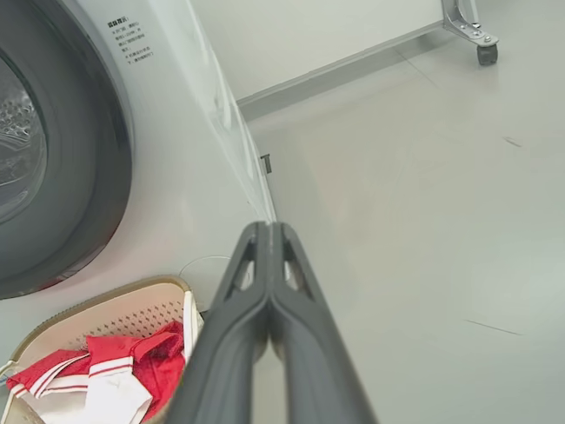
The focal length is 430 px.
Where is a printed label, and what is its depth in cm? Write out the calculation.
Location: (127, 32)
Edge pixels: (120, 18), (141, 60)
Size in the image = √((141 − 120)² + (60 − 18)²) = 47 px
Real size ≈ 3.9 cm
Depth = focal length × real size / size in the image = 430 × 3.9 / 47 = 35.7 cm
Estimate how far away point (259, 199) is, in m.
0.575
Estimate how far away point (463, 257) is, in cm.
53.9
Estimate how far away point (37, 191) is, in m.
0.441
